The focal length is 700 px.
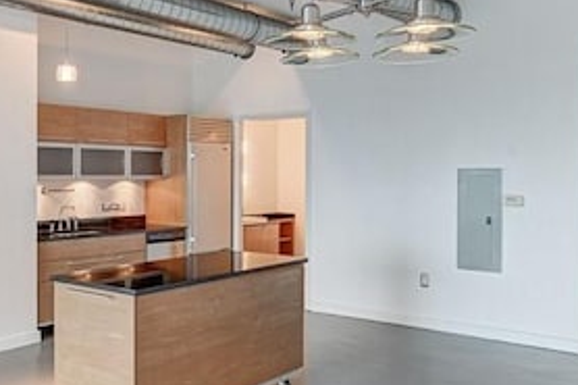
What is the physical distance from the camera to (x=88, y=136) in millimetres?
6580

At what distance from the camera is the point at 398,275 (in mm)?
7009

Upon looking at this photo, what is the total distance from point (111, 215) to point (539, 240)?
4046mm

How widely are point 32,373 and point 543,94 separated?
15.3 feet

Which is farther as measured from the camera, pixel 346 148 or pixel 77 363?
pixel 346 148

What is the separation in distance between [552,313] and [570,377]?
2.99 feet

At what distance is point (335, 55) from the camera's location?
13.0 feet

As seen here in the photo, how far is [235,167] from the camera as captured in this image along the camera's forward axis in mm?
8044

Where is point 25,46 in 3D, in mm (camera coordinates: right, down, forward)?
(-2152, -1197, 5457)

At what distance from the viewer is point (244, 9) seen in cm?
630

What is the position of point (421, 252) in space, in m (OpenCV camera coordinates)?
(1.18, 0.56, 6.90)

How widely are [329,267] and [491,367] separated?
2.12 metres

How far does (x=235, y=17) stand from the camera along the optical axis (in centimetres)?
603

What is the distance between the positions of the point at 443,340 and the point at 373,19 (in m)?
3.04

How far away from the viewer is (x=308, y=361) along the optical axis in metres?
5.54

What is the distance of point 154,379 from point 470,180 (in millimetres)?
3916

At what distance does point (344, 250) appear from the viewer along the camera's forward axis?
729 centimetres

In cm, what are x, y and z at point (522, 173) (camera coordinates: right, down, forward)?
(192, -17, 640)

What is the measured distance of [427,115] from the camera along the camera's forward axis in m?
6.82

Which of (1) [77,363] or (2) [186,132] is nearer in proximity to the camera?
(1) [77,363]

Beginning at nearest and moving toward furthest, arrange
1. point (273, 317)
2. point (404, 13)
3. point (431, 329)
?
1. point (273, 317)
2. point (404, 13)
3. point (431, 329)

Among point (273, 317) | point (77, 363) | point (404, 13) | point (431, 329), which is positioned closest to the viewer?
point (77, 363)

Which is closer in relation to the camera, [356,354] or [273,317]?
[273,317]
